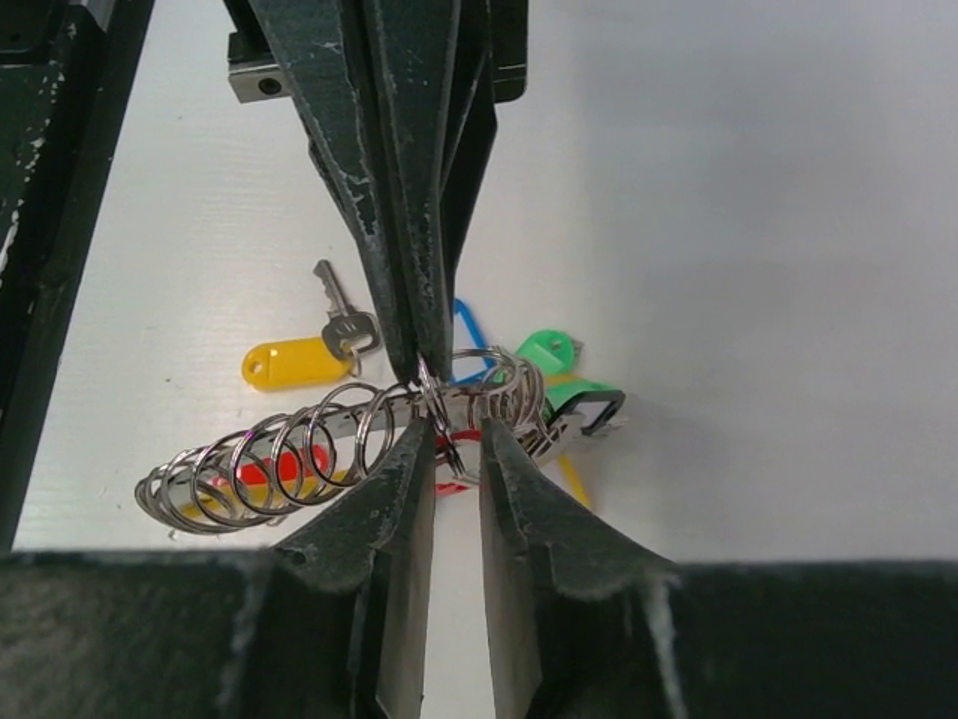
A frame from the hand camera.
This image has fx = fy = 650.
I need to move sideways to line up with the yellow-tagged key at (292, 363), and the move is 7.3 centimeters left.
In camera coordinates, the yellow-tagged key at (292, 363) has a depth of 28.3 centimeters.
